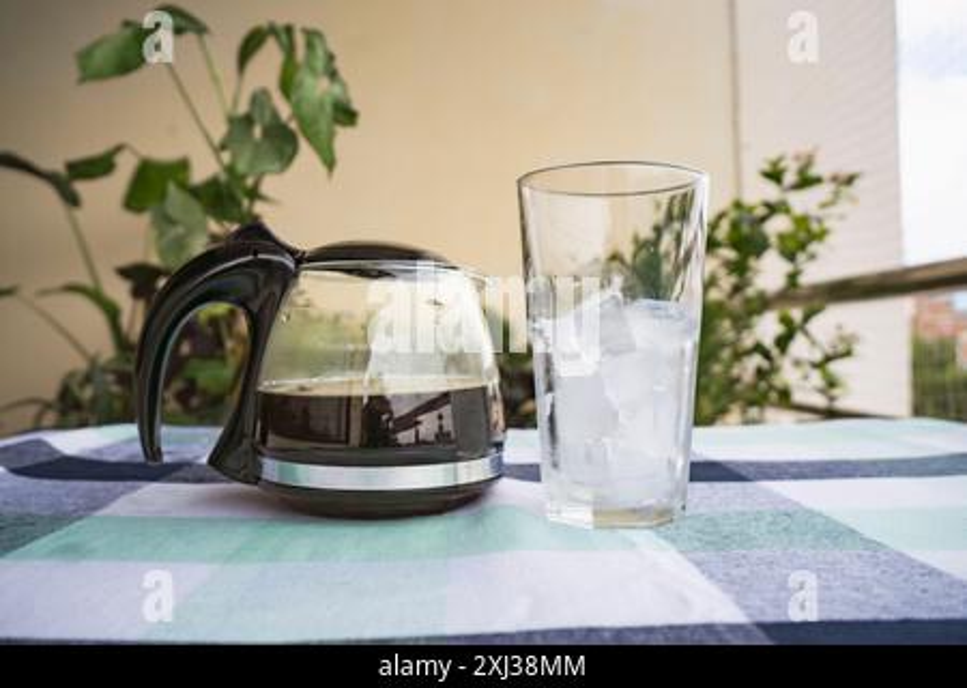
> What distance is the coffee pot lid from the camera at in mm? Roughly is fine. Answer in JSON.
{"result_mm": 458}
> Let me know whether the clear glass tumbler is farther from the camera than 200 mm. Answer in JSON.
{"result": true}
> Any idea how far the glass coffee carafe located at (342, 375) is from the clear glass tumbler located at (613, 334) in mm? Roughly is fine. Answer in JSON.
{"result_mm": 129}
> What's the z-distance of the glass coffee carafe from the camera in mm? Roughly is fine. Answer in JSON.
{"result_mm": 460}
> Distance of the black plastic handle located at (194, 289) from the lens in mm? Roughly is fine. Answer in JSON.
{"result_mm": 439}
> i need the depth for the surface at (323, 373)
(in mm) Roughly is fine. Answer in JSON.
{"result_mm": 469}
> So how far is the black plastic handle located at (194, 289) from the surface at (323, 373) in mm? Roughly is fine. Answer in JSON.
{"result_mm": 70}
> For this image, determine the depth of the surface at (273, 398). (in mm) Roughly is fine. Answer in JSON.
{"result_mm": 454}
